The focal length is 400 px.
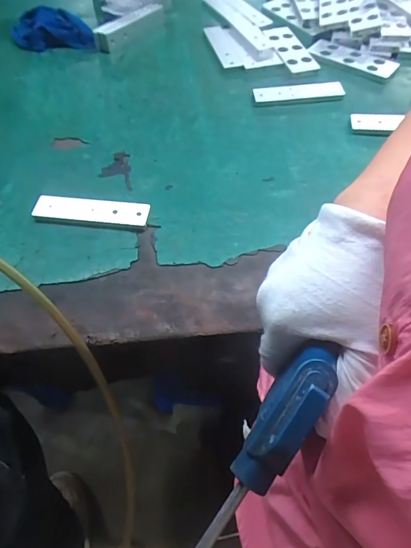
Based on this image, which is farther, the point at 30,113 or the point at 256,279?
the point at 30,113

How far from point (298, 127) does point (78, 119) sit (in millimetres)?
360

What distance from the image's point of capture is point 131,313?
0.455m

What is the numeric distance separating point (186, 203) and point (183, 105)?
227mm

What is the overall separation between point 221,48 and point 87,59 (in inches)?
10.14

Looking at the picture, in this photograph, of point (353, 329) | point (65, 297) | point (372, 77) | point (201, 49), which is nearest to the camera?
point (353, 329)

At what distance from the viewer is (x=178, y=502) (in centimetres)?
98.6

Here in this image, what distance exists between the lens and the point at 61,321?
1.298ft

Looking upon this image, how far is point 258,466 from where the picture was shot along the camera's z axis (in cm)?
18.0

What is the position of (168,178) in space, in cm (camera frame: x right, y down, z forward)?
(-5.4, -14.0, 57.7)

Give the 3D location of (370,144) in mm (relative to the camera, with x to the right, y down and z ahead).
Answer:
(256, -201, 616)

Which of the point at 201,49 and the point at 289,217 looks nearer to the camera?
the point at 289,217

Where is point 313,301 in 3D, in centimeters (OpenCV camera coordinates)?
(5.6, 1.4, 20.5)

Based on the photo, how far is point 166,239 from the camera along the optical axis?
0.516 metres

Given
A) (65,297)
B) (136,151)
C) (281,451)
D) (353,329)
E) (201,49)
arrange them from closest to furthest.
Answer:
(281,451) < (353,329) < (65,297) < (136,151) < (201,49)

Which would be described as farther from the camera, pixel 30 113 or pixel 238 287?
pixel 30 113

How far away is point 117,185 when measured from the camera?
573 millimetres

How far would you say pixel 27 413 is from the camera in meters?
1.029

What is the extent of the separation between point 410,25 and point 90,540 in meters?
1.305

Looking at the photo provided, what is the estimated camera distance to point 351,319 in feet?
0.648

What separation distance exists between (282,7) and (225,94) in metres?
0.306

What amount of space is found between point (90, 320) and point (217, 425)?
0.718m

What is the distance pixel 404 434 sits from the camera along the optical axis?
0.142m
